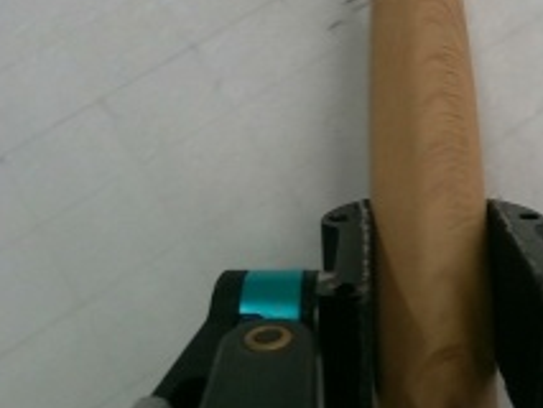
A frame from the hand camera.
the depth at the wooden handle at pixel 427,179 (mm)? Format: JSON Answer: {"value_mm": 89}
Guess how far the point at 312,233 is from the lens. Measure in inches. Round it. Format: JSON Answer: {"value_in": 4}
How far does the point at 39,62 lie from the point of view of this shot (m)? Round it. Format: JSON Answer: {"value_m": 0.14}
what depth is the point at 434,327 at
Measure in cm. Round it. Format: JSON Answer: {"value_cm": 8}
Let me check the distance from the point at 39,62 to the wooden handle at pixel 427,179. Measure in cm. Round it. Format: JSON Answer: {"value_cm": 10}
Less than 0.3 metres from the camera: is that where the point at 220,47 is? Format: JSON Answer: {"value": true}
